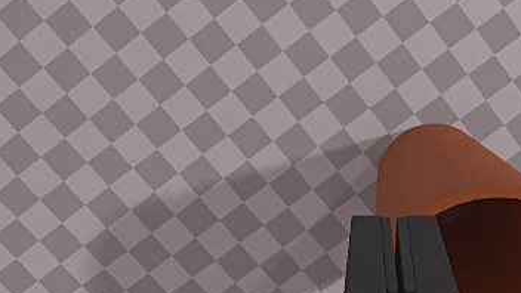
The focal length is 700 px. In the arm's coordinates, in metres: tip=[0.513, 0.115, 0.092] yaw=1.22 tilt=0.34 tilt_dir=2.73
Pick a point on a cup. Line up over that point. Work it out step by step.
Cup: at (499, 240)
Going straight down, the gripper lands at: (354, 84)
Offset right in the image ≈ 0.055 m
Offset up in the image ≈ -0.053 m
Image right, in the arm's axes = (cos(yaw), sin(yaw)) = (cos(1.22), sin(1.22)) = (0.344, 0.939)
Image up, in the arm's axes = (-sin(yaw), cos(yaw)) = (-0.939, 0.344)
Move = offset right × image right + offset up × image up = 0.055 × (0.344, 0.939) + (-0.053) × (-0.939, 0.344) = (0.069, 0.033) m
Target = tip + move = (0.513, 0.115) + (0.069, 0.033) = (0.582, 0.148) m
Distance to move = √(0.069² + 0.033²) = 0.076 m
Lined up already (within 0.02 m)? 0.076 ≥ 0.02, so no
